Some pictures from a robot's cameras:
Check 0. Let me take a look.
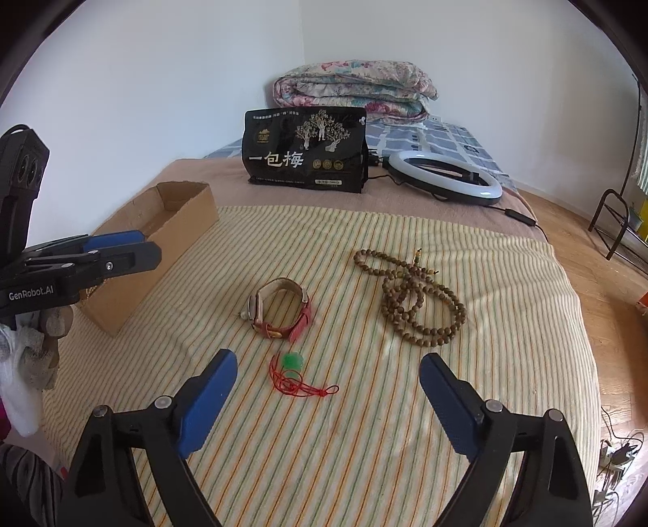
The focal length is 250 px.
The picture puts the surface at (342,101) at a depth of 0.916 m.
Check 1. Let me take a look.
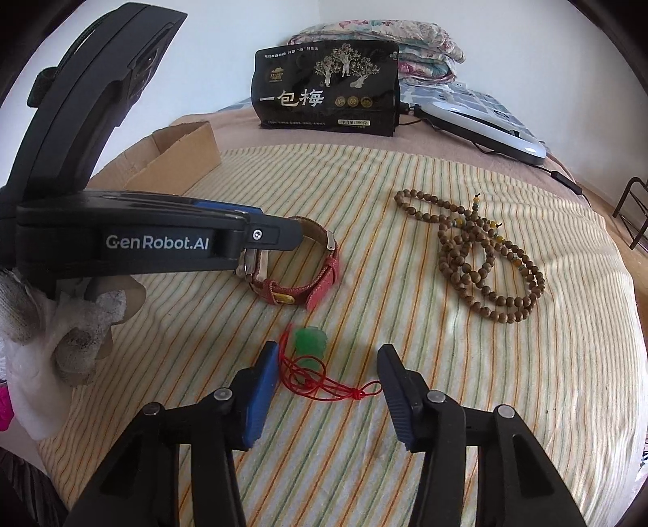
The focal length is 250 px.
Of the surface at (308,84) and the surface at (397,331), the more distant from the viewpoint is the surface at (308,84).
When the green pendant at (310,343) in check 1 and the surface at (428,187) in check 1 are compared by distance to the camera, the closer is the green pendant at (310,343) in check 1.
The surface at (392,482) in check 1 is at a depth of 0.085 m.
